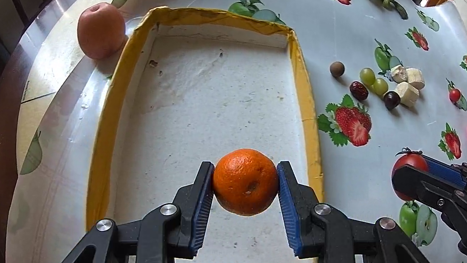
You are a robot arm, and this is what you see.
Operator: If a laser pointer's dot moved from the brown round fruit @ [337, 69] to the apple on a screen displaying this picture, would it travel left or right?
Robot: left
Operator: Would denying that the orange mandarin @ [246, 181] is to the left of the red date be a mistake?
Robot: yes
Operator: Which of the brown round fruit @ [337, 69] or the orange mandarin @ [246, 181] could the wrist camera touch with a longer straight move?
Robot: the brown round fruit
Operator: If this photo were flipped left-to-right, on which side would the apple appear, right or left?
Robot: right
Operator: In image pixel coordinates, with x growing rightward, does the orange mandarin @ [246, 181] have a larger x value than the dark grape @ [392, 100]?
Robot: no
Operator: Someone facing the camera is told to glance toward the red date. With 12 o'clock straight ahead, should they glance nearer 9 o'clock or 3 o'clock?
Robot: 9 o'clock
